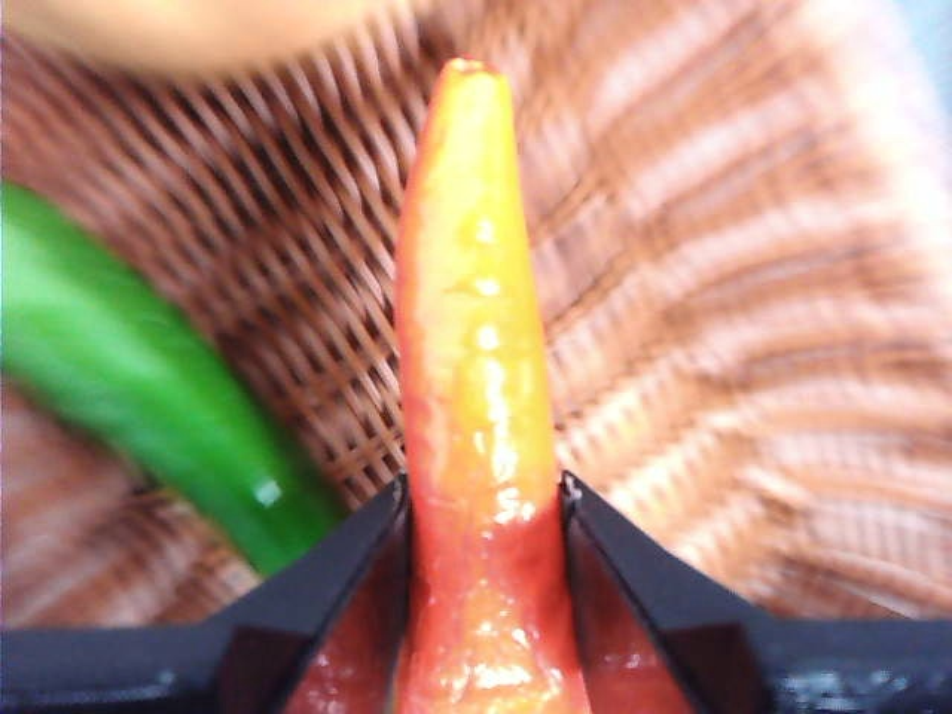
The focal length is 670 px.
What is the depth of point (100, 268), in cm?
12.8
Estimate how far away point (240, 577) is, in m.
0.162
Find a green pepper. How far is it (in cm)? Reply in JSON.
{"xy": [104, 353], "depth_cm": 12.5}
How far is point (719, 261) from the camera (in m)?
0.148
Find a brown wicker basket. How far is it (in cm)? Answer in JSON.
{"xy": [738, 201], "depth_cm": 13.6}
